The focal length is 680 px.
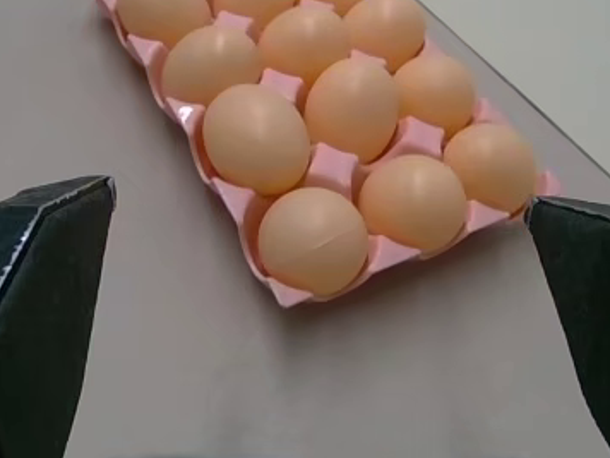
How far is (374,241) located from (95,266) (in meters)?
0.169

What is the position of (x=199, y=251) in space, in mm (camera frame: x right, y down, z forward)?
(-42, 9, 272)

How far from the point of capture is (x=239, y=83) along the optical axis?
27.9 centimetres

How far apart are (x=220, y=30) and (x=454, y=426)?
18.2 cm

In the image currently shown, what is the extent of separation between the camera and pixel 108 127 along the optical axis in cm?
30.7

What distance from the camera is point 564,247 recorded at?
0.311ft

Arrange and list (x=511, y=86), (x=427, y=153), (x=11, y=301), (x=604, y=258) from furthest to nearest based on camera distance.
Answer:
(x=511, y=86), (x=427, y=153), (x=604, y=258), (x=11, y=301)

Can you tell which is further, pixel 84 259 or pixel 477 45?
pixel 477 45

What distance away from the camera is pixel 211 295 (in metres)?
0.258

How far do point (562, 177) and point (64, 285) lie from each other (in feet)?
0.988

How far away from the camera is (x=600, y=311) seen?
3.35 inches

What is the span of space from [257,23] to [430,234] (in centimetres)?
14.1

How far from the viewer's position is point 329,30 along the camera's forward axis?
0.299m

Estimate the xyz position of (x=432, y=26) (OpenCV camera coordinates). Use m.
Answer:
(0.076, -0.121, 0.398)

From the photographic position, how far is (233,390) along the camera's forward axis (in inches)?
9.22

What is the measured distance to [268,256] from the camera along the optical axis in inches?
9.46

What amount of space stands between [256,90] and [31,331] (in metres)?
0.210

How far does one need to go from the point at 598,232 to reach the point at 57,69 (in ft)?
0.978

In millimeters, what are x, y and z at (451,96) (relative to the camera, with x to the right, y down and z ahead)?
(64, -58, 295)

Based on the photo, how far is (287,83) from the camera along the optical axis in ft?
0.954

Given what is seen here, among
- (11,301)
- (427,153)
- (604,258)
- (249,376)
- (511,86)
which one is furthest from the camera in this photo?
(511,86)

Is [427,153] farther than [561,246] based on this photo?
Yes
